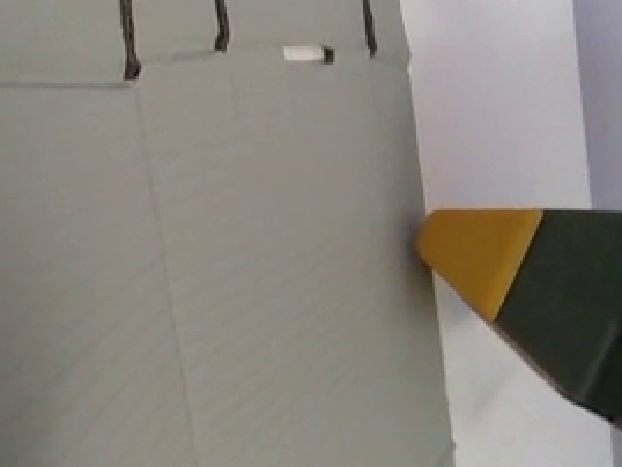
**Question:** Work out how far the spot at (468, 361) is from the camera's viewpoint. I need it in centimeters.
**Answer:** Approx. 38.2 centimeters

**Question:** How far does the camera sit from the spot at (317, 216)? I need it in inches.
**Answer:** Approx. 9.8 inches

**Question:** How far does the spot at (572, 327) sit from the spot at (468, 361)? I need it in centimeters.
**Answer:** Approx. 10.0 centimeters

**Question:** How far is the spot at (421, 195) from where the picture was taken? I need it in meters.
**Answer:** Approx. 0.338 meters

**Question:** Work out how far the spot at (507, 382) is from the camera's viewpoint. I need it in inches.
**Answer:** Approx. 17.2 inches

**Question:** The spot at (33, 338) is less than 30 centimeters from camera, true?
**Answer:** Yes

